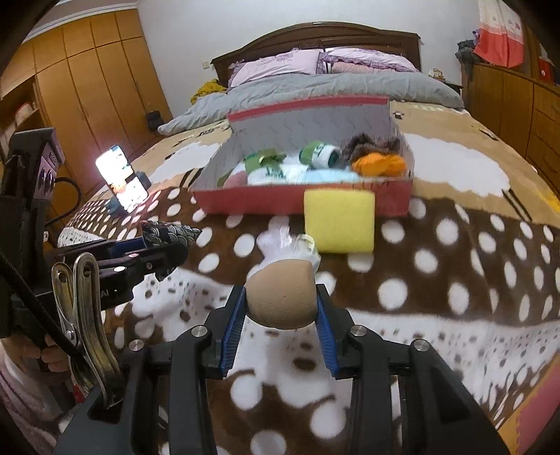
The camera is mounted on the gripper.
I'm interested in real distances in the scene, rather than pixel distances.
[request] Find the distance between point <215, 243> and point <380, 262>.
[reply] 18.9 cm
[request] Tell me how far into the scene point <380, 262> sits, measured from the camera.
[reply] 18.2 cm
[request] From the camera, how far is point <130, 116>?
[reply] 172.6 cm
[request] Point <139, 130> vs point <112, 343>: how much deeper into the scene is the first?
[reply] 172.4 cm
[request] What is the depth value of point <363, 103>?
[reply] 25.6 cm
[request] camera to point <172, 218> distance pls
[reply] 31.7 cm
[request] Tell me the distance from the camera to point <215, 243>.
[reply] 25.9 cm
